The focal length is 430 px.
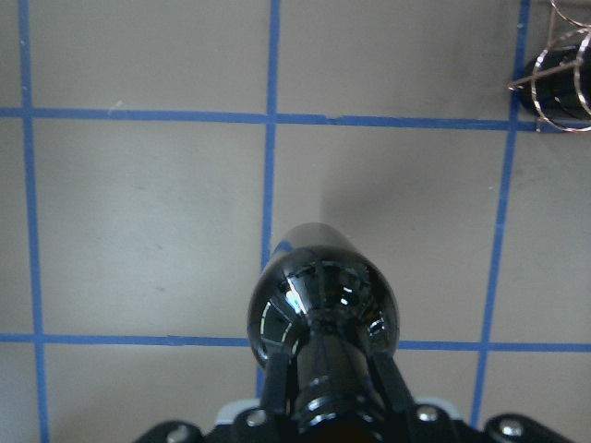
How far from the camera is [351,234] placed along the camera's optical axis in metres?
0.451

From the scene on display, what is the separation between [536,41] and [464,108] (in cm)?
9.4

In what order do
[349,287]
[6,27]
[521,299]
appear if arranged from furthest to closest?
1. [521,299]
2. [6,27]
3. [349,287]

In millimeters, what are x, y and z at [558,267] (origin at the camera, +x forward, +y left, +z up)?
(465, -281, -53)

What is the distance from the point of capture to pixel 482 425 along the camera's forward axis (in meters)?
0.493

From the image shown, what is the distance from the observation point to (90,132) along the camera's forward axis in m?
0.425

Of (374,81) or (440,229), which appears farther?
(440,229)

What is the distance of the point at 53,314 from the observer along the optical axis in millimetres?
458

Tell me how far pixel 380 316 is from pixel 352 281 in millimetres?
21

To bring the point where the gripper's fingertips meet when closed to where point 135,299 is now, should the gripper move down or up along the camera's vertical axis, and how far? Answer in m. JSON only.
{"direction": "down", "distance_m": 0.027}

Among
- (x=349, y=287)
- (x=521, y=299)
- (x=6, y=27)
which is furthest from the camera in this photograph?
(x=521, y=299)

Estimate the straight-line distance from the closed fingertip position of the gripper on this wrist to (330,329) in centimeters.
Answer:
1.9

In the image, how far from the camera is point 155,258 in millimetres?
450

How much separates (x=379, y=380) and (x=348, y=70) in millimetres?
348

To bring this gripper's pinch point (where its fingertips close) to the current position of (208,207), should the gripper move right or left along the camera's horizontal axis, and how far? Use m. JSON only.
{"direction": "left", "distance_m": 0.107}

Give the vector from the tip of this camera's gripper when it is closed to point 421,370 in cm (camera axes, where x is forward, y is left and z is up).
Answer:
(32.3, -12.5, -11.2)

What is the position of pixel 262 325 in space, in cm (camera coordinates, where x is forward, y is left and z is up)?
(19.7, 1.8, -4.9)

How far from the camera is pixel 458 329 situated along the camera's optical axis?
474 mm

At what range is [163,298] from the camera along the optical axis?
45.8 cm

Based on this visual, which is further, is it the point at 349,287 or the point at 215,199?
the point at 215,199

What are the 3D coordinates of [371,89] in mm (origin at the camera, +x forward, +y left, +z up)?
(426, -70, 128)

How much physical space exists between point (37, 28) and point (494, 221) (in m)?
0.497

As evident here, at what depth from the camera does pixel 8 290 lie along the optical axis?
45.2 centimetres

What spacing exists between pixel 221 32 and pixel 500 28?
273 millimetres

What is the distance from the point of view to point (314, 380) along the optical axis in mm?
131

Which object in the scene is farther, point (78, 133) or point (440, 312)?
point (440, 312)

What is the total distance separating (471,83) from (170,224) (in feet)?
1.110
